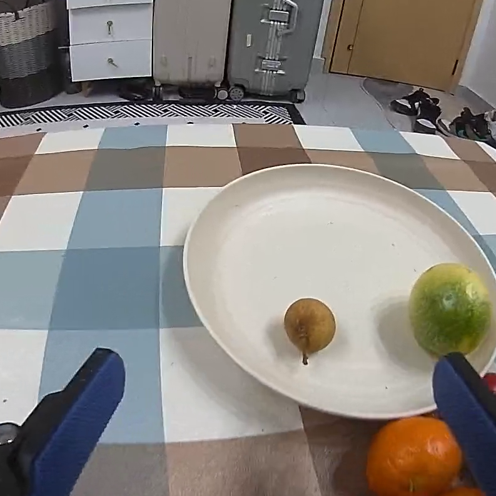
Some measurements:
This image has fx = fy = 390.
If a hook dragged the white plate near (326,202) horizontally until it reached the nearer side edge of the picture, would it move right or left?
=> Right.
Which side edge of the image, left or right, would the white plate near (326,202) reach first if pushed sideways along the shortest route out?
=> Right.
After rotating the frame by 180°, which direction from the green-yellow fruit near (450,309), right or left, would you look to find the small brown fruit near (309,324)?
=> Right.
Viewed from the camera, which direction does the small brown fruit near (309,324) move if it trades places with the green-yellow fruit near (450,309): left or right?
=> Right.
